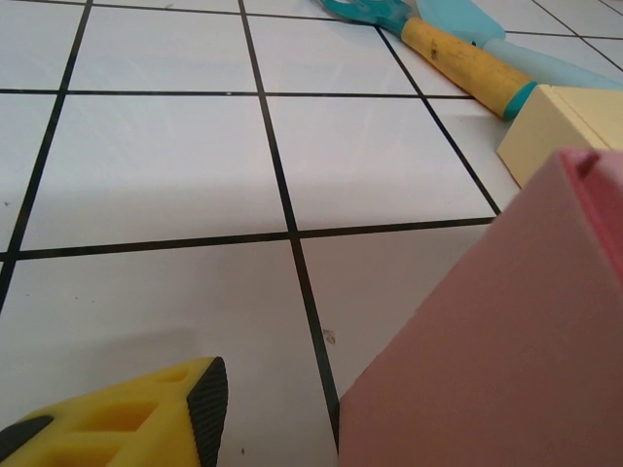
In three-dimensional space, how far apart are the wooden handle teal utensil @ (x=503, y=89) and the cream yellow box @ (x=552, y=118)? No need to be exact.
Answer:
6 centimeters
